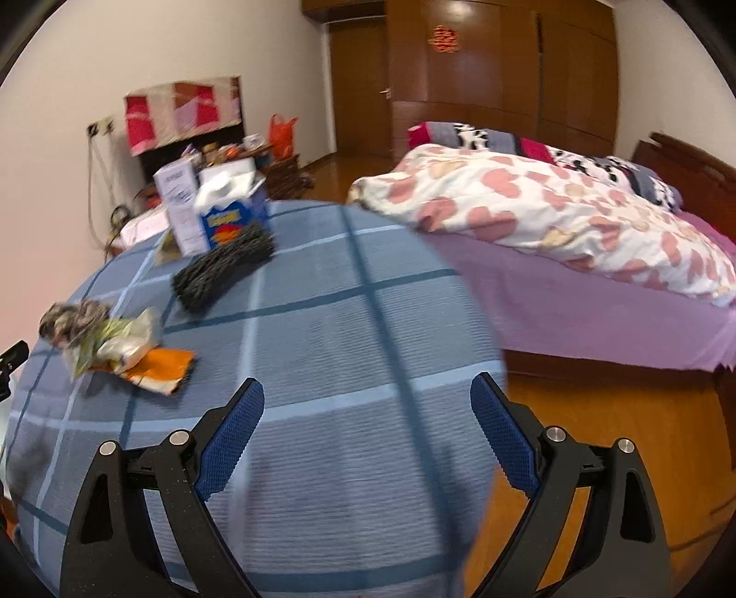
Question: How far away from the viewer does pixel (458, 67) sit, in cm?
Answer: 210.0 centimeters

Question: How far away from the viewer does pixel (515, 244) sit, in cm?
Answer: 58.4 centimeters

Question: How far away from the viewer does pixel (573, 251) sit, in cm?
Answer: 52.9 centimeters

Question: How far away from the viewer does pixel (384, 129) sit, in cm?
Answer: 323.6 centimeters

Question: How far away from the viewer does pixel (171, 445) sit, in cm?
Answer: 6.2 centimeters

Question: How far away from the viewer does pixel (132, 205) sit, in cm?
Answer: 114.1 centimeters

